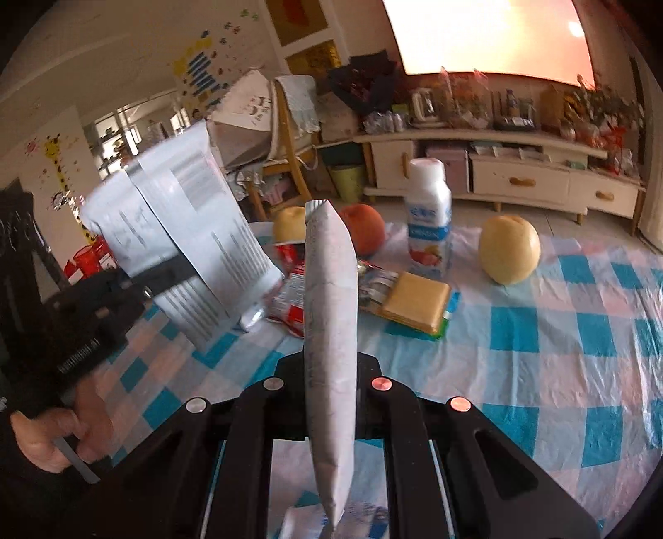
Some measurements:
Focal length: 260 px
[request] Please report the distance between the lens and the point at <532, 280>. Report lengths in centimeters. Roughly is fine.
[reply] Roughly 23 centimeters.
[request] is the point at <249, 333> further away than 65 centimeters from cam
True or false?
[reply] False
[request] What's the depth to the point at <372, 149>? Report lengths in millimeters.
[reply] 1274 millimeters or so.
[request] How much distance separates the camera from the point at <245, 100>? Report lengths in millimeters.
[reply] 1054 millimeters, roughly.
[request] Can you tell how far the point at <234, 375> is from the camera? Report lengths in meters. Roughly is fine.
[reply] Its depth is about 0.25 meters.
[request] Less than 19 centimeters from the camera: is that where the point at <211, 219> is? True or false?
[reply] True
